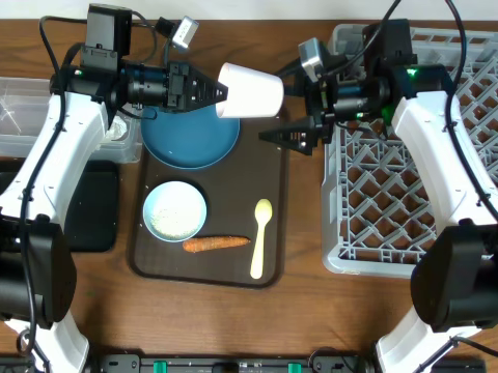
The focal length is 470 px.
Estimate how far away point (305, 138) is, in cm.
65.2
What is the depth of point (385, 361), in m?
0.66
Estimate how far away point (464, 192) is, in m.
0.47
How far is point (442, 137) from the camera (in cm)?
51.2
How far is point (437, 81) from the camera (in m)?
0.56
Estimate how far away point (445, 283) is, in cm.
45.3
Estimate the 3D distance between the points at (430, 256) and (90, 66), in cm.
46.4
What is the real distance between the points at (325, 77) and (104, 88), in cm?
30.8
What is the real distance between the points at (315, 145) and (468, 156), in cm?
19.7
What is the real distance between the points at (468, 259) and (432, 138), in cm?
14.2
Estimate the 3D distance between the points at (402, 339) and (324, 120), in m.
0.30
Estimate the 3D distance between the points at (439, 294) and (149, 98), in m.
0.43
